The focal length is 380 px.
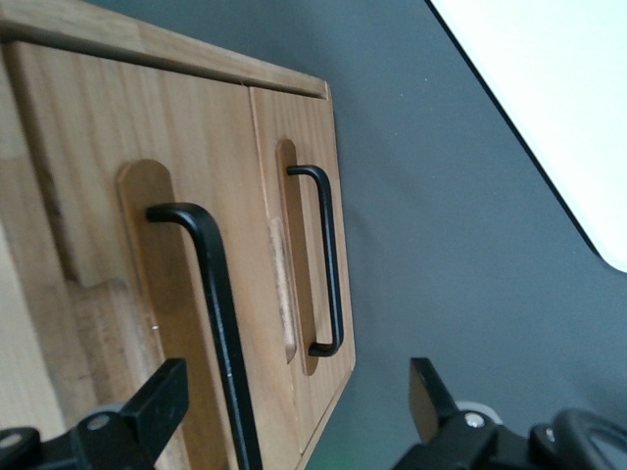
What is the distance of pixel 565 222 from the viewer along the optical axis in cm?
35.5

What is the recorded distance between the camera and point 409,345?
45.2 cm

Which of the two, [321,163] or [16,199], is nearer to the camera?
[16,199]

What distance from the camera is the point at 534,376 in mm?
405

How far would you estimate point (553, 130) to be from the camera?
1.104 ft

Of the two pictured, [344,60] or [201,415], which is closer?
[201,415]

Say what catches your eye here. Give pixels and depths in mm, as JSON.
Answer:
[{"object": "bottom drawer", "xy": [294, 127], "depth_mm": 324}, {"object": "matching handle", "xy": [328, 255], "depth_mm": 311}]

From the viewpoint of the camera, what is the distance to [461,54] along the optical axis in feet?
1.147

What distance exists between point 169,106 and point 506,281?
35.5cm

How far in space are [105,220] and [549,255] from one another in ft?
1.248

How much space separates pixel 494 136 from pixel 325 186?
18.1 centimetres

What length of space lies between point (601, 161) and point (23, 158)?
0.406 m

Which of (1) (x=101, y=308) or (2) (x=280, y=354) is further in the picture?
(2) (x=280, y=354)

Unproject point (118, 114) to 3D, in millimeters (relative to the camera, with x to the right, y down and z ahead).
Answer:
(-87, -53, 162)

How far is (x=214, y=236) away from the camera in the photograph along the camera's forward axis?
0.558ft

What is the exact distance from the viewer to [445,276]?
413 mm

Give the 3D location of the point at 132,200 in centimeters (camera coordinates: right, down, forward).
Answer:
(-8.2, -1.5, 16.6)

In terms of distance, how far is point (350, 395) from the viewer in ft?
1.659
